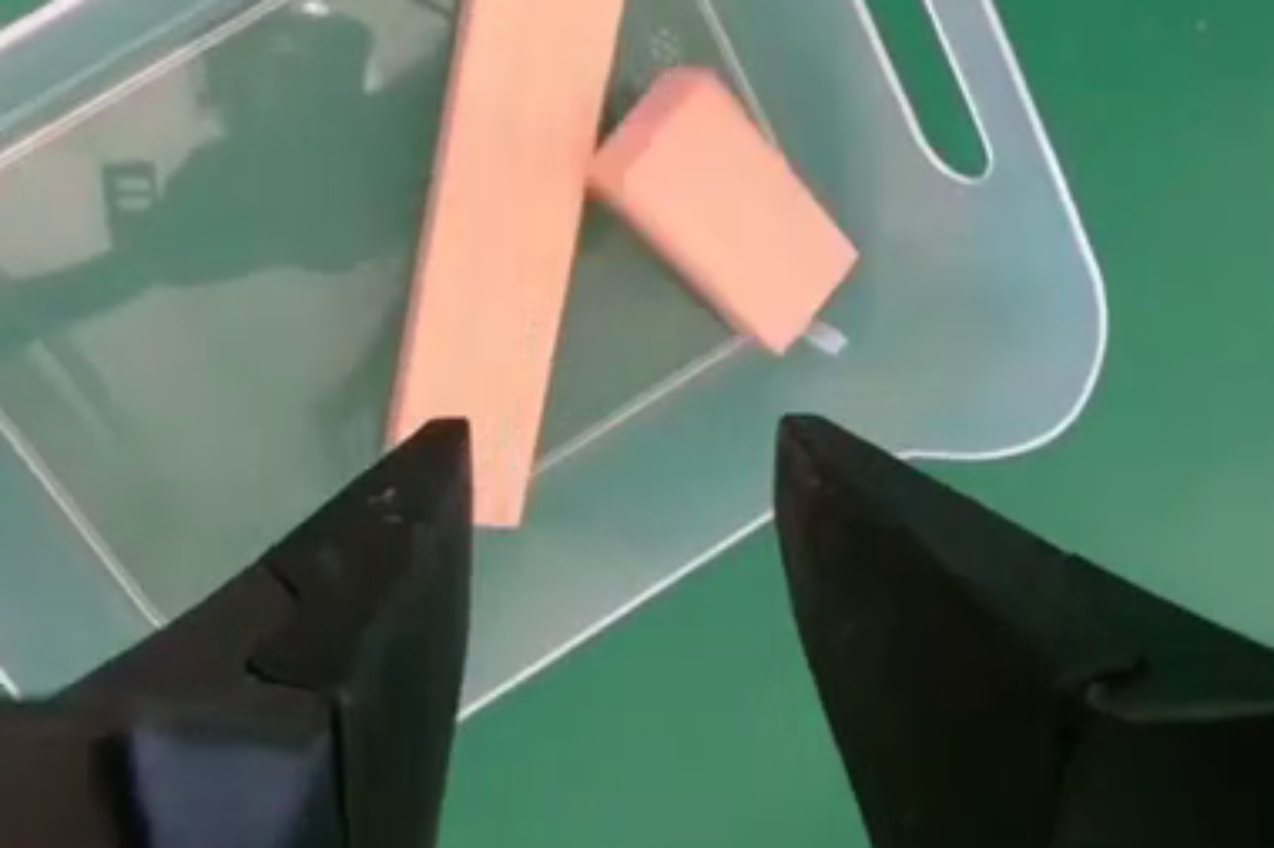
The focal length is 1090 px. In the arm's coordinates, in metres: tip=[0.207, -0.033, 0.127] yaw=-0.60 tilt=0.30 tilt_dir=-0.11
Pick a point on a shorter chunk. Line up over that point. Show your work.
Shorter chunk: at (722, 199)
Where the gripper would land: (432, 263)
Gap right in the picture ~ 0.060 m
Gap up in the picture ~ 0.011 m
Picture right, in the arm's axes = (cos(yaw), sin(yaw)) = (cos(-0.60), sin(-0.60)) = (0.825, -0.565)
Picture up, in the arm's axes = (-sin(yaw), cos(yaw)) = (0.565, 0.825)
Move = gap right * picture right + gap up * picture up = 0.060 * (0.825, -0.565) + 0.011 * (0.565, 0.825) = (0.056, -0.025) m
Target = tip + move = (0.207, -0.033) + (0.056, -0.025) = (0.263, -0.058) m
Length of the move = sqrt(0.056**2 + (-0.025)**2) = 0.061 m
Lined up before moving (within 0.02 m)? 0.061 >= 0.02, so no
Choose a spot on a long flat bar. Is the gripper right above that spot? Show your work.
Long flat bar: at (514, 216)
Where the gripper would land: (432, 263)
Gap right in the picture ~ 0.017 m
Gap up in the picture ~ 0.009 m
Picture right, in the arm's axes = (cos(yaw), sin(yaw)) = (cos(-0.60), sin(-0.60)) = (0.825, -0.565)
Picture up, in the arm's axes = (-sin(yaw), cos(yaw)) = (0.565, 0.825)
Move = gap right * picture right + gap up * picture up = 0.017 * (0.825, -0.565) + 0.009 * (0.565, 0.825) = (0.019, -0.002) m
Target = tip + move = (0.207, -0.033) + (0.019, -0.002) = (0.226, -0.035) m
Length of the move = sqrt(0.019**2 + (-0.002)**2) = 0.019 m
Lined up (within 0.02 m)? 0.019 < 0.02, so yes
